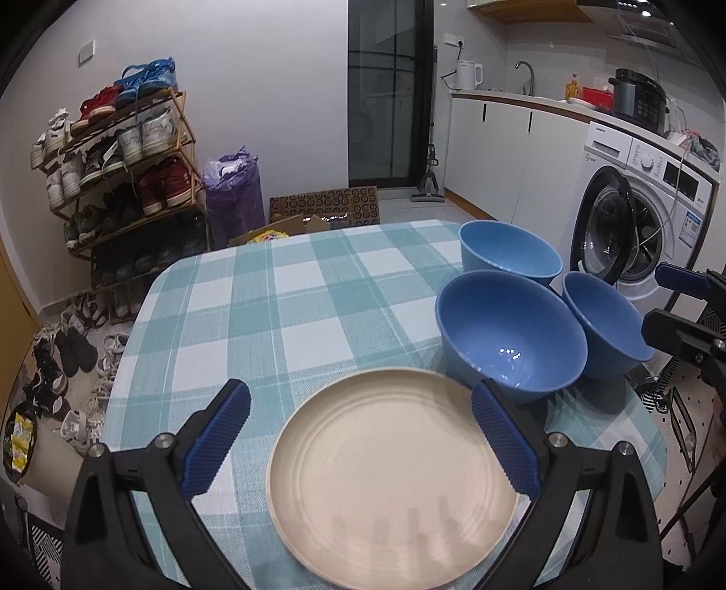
<question>what is distance of point (128, 347) to the camera
a: 21 cm b: 44 cm c: 65 cm d: 31 cm</question>
<answer>d</answer>
<question>Let me check the distance from point (206, 135) to point (286, 353).
a: 105 cm b: 67 cm</question>
<answer>a</answer>
<question>Along the viewing direction, how far away is point (356, 193)?
a: 120 cm b: 258 cm</question>
<answer>a</answer>
<question>From the camera, how far is point (286, 353)?
a: 55 cm b: 32 cm c: 96 cm d: 18 cm</question>
<answer>b</answer>
<question>I want to know how far point (309, 306) is from point (128, 347).
a: 29 cm b: 20 cm</question>
<answer>a</answer>
<question>Is point (503, 202) more in the foreground than point (538, 195)?
a: No b: Yes</question>
<answer>a</answer>
<question>Work out how far point (206, 135) is from the camera's viewpoint.
a: 169 cm b: 337 cm c: 673 cm d: 85 cm</question>
<answer>d</answer>
<question>How far is point (309, 306) from me, looking through this camera?
a: 4 cm b: 38 cm c: 18 cm d: 8 cm</question>
<answer>b</answer>
